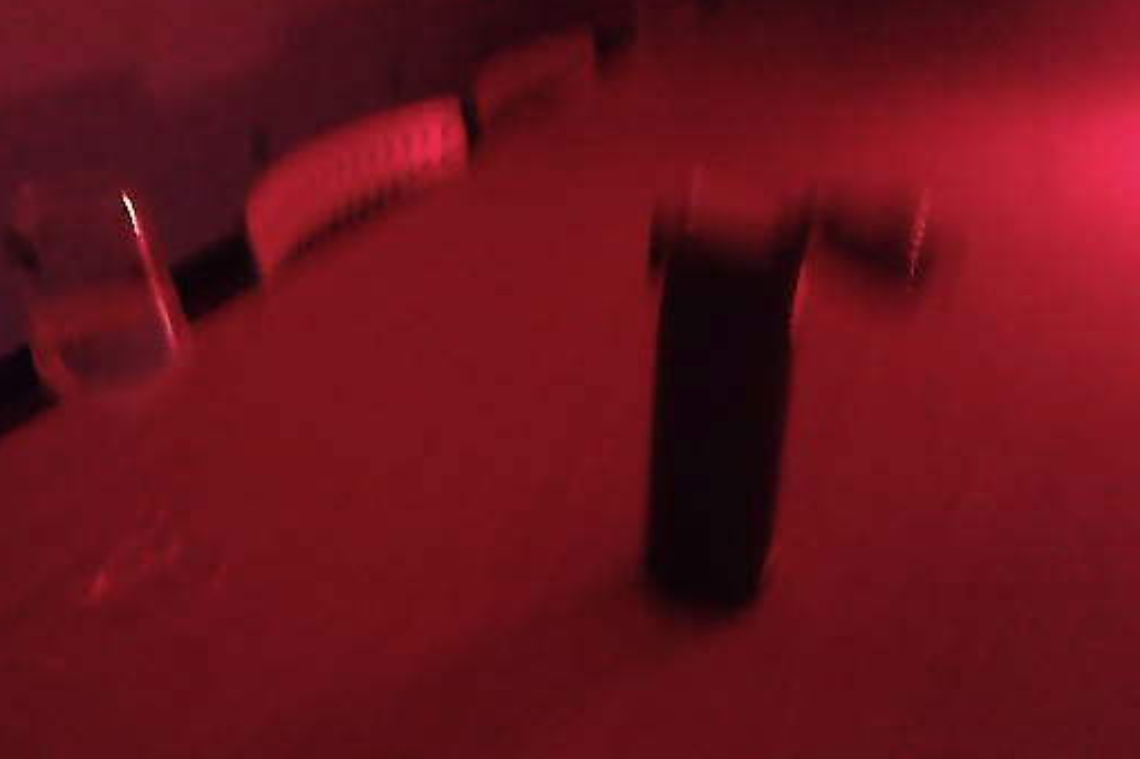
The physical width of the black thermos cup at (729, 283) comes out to 2.4 inches.
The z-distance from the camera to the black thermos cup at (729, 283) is 17.2 inches.
